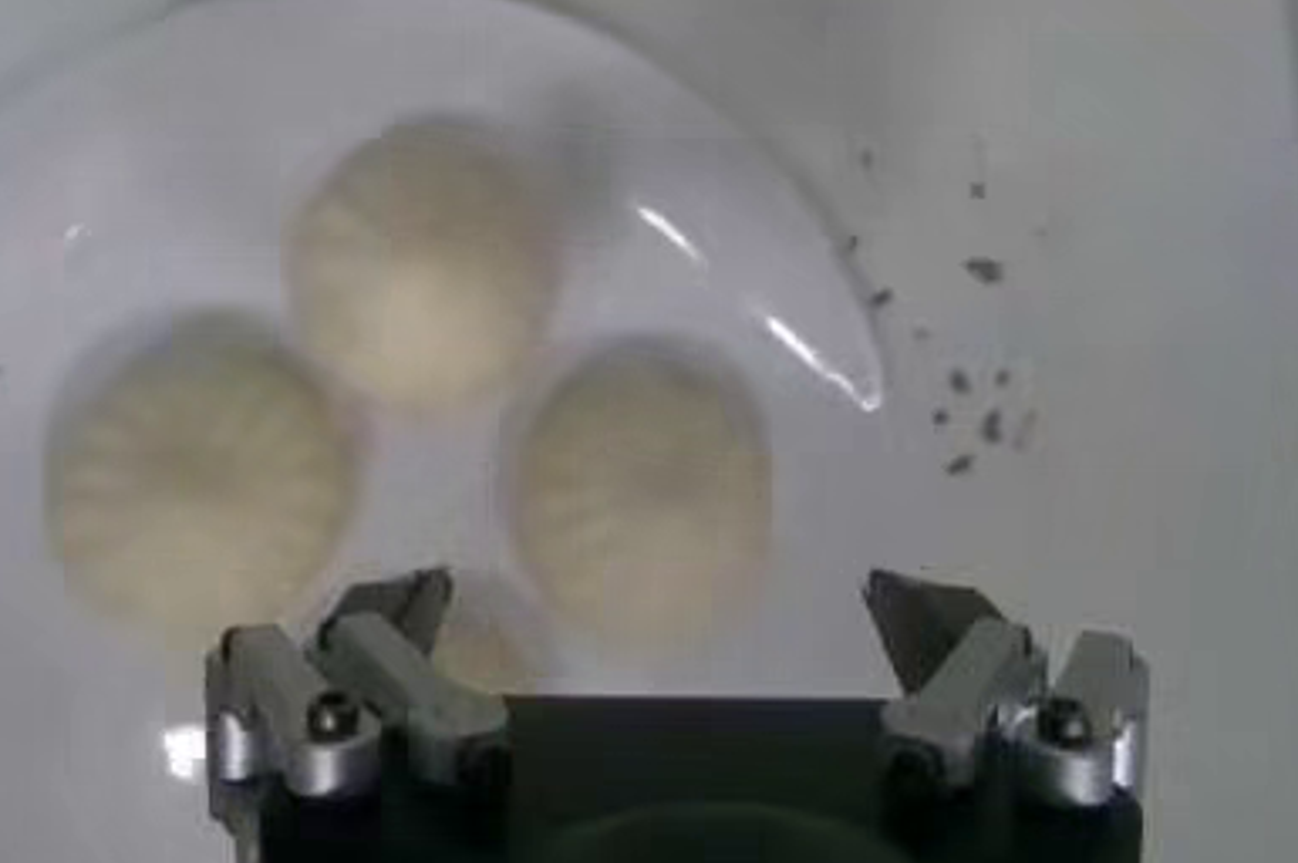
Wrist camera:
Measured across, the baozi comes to 8.5 centimeters.
